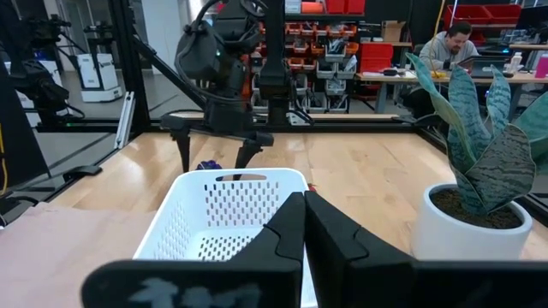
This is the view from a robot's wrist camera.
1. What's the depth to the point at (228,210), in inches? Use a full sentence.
Looking through the camera, the point at (228,210) is about 13.6 inches away.
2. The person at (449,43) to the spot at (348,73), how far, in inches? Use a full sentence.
The actual distance between the person at (449,43) and the spot at (348,73) is close to 44.0 inches.
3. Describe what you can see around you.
I'm over a light wooden table in a workshop-like room, with a basket and a potted plant in front of me. Another robot arm with a black gripper reaches down at the far side of the table. In the background there are shelves of bins and someone sitting at a workbench.
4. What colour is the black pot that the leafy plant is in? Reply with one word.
White
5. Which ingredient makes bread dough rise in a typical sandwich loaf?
Yeast
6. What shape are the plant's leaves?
Long, broad and pointed
